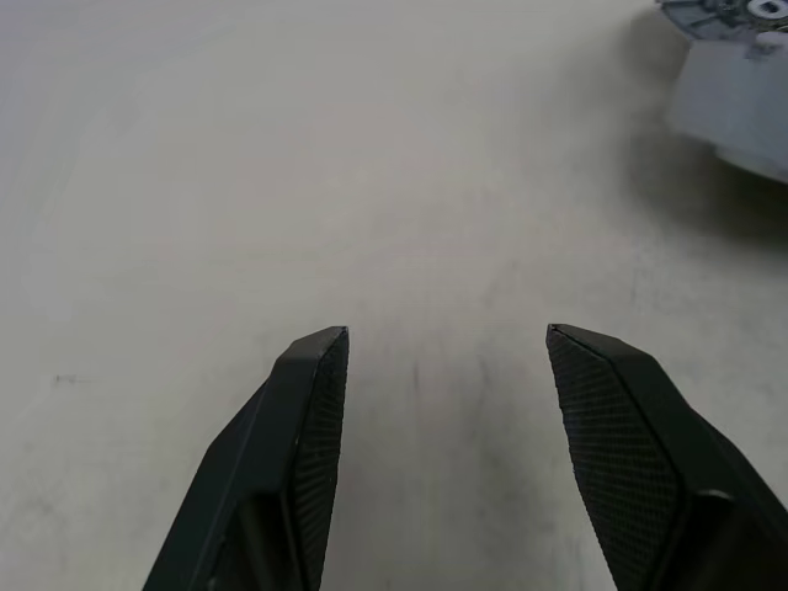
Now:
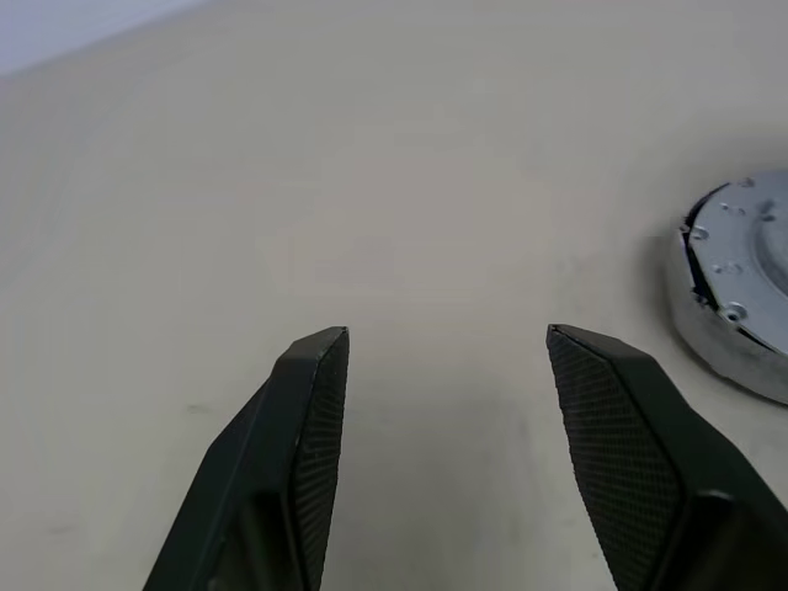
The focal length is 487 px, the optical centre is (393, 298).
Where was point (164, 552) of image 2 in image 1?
on the gripper
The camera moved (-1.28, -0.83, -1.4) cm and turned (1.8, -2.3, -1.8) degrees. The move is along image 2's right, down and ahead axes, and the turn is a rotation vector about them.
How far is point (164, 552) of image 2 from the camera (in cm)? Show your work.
In image 1: it moves with the camera, so can't triangulate
Depth by eye ≈ 5.7 cm
